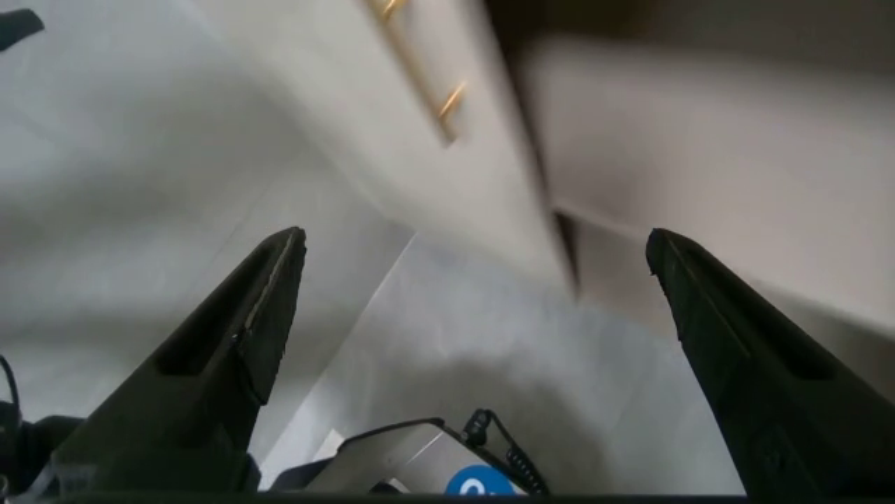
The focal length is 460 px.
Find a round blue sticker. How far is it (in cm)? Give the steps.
Location: (480, 480)
Edges: (450, 480), (508, 480)
Span in pixels = 508 - 450 = 58 px
Physical span ≈ 7.6 cm
Distance from the camera = focal length · physical span / span in pixels = 460 · 7.6 / 58 = 60.3 cm
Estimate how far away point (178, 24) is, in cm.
54.0
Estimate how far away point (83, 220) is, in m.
0.549
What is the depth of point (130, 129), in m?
0.549
